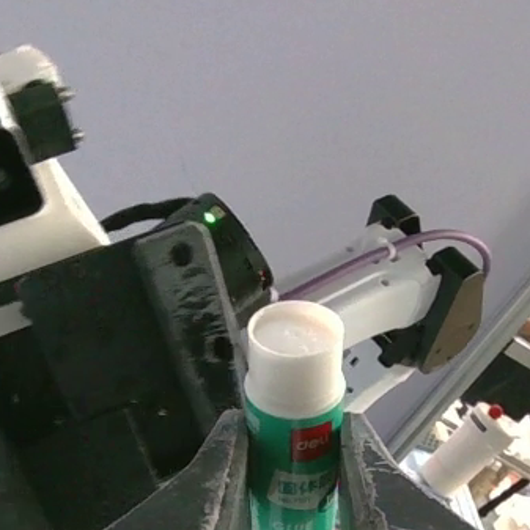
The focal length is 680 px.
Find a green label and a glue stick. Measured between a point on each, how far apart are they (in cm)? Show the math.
Green label: pixel (296, 444), depth: about 12.6 cm
Glue stick: pixel (296, 327), depth: about 12.8 cm
Difference across the image: about 2.2 cm
Depth difference = 12.8 - 12.6 = 0.2 cm
Straight-line distance = sqrt(difference across the image^2 + depth difference^2) = sqrt(2.2^2 + 0.2^2) = 2.2 cm
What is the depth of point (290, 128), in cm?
76.4
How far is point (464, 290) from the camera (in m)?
0.45
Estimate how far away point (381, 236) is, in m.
0.47
